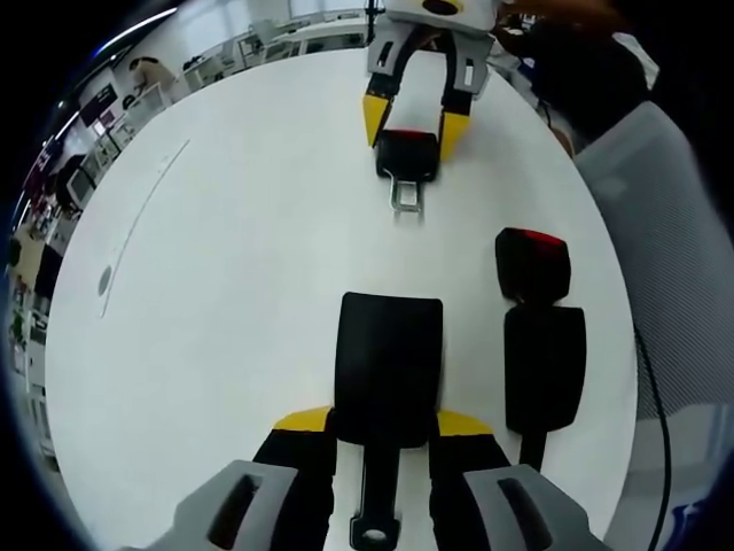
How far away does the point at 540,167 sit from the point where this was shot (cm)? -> 19.9 cm, roughly.
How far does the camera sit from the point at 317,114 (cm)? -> Roughly 22.3 cm.
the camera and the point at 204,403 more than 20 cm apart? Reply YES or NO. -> NO
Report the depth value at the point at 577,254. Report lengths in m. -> That's 0.162 m.
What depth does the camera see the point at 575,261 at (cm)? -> I'd estimate 15.9 cm.
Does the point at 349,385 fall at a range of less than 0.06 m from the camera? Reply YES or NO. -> NO
